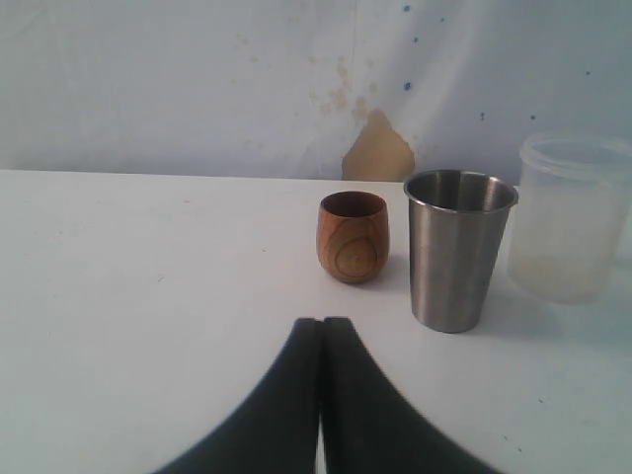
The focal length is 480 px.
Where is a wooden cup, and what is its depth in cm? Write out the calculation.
Pixel: (353, 237)
Endpoints: (353, 191), (353, 283)
Size in the image = 283 - 191 = 92 px
Real size: about 9.6 cm
Distance = focal length * real size / size in the image = 480 * 9.6 / 92 = 50.1 cm
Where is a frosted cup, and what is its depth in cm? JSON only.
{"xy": [572, 222], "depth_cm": 42.9}
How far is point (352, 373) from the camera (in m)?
0.088
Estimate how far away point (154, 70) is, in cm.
74.7
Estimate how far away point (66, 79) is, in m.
0.771
